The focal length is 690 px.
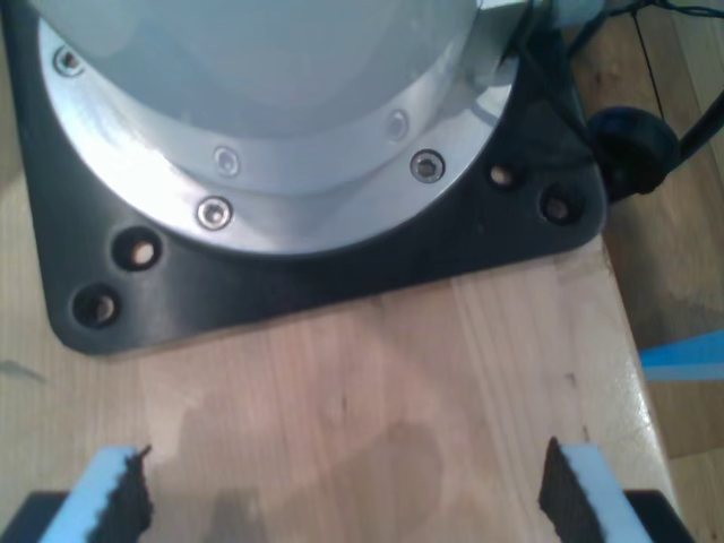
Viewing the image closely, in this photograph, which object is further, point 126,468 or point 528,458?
point 528,458

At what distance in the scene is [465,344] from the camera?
0.181m

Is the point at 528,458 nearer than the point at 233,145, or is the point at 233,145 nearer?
the point at 233,145

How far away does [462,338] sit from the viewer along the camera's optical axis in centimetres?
18.1

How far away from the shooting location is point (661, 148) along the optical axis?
0.583 feet

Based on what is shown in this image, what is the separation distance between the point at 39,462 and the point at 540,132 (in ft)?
0.503

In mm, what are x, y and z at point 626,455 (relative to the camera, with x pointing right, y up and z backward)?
(67, -46, -178)

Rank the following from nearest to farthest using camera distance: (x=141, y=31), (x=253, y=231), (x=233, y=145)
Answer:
(x=141, y=31) < (x=233, y=145) < (x=253, y=231)

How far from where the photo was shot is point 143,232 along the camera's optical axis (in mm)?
168

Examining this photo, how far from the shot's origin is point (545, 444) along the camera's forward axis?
0.178 meters

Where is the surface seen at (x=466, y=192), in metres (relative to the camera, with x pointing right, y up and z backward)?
(0.025, 0.021, -0.170)

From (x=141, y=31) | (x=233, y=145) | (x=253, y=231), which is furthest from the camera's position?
(x=253, y=231)

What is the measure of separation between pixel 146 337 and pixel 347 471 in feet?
0.199

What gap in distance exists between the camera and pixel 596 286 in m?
0.183

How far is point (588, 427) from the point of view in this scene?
17.8 cm

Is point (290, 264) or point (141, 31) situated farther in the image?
point (290, 264)

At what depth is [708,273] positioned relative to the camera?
932mm

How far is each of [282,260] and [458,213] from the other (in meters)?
0.046

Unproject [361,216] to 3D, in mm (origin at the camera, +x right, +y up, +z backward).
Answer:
(0, 14, -161)

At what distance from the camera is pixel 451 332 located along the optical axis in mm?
181

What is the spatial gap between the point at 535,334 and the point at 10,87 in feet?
0.507

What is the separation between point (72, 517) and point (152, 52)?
69 mm

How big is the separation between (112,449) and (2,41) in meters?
0.129
